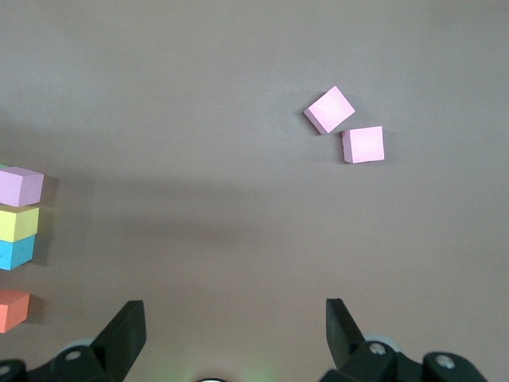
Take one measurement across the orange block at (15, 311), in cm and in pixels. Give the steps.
Real size ≈ 7.2 cm
Edge pixels: (15, 290), (15, 325)
Apparent size = 325 - 290 = 35 px
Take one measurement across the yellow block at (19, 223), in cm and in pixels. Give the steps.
Real size ≈ 6.6 cm
Edge pixels: (19, 207), (19, 239)
Apparent size = 239 - 207 = 32 px
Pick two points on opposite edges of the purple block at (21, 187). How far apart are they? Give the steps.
Real size ≈ 7.6 cm
Edge pixels: (21, 168), (21, 205)
Apparent size = 205 - 168 = 37 px
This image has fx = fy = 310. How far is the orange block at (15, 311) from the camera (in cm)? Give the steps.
Depth = focal length · real size / apparent size = 310 · 7.2 / 35 = 63.8 cm
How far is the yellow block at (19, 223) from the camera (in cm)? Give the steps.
Depth = focal length · real size / apparent size = 310 · 6.6 / 32 = 63.9 cm
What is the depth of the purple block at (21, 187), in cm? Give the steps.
Depth = focal length · real size / apparent size = 310 · 7.6 / 37 = 63.7 cm
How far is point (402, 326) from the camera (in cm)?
67.2
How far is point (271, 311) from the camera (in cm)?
67.4
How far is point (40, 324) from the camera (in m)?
0.690
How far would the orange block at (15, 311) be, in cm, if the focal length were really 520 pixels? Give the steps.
Depth = focal length · real size / apparent size = 520 · 7.2 / 35 = 107.0 cm
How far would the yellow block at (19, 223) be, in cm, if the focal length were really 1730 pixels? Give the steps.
Depth = focal length · real size / apparent size = 1730 · 6.6 / 32 = 356.8 cm
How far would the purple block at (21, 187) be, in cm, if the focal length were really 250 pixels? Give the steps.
Depth = focal length · real size / apparent size = 250 · 7.6 / 37 = 51.4 cm
